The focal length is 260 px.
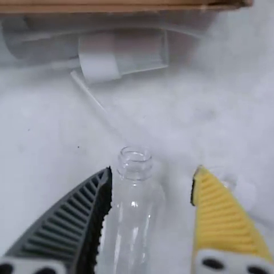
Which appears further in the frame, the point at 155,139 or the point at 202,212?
the point at 155,139

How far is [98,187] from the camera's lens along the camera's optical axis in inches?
4.55

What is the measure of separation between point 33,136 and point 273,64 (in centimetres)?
14.7

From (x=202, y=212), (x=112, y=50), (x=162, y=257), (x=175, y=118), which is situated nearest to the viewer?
(x=202, y=212)

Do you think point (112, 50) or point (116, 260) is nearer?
point (112, 50)

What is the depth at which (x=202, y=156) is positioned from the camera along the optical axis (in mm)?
163

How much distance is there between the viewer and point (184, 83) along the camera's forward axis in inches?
5.80

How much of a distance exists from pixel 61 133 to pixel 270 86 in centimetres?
12.6

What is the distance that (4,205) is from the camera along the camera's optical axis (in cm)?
18.9

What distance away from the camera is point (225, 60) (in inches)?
5.55

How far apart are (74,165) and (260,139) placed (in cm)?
11.8

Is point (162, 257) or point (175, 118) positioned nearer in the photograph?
point (175, 118)

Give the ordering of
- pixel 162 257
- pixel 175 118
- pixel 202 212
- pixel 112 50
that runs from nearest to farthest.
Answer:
pixel 202 212 → pixel 112 50 → pixel 175 118 → pixel 162 257

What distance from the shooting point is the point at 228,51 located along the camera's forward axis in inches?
5.48

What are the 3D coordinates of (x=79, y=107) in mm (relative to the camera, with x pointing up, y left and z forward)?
(18, 35, 157)

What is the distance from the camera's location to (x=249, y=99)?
0.483 ft

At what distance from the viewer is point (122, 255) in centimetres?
19.8

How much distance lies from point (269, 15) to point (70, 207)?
132 mm

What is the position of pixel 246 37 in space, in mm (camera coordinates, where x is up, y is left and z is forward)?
(52, -57, 136)

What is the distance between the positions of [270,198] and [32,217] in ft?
0.547

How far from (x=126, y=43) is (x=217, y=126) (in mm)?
72

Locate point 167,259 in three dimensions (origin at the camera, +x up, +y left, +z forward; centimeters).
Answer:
(-9.3, -2.3, 19.6)

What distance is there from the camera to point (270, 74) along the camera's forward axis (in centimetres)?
14.1
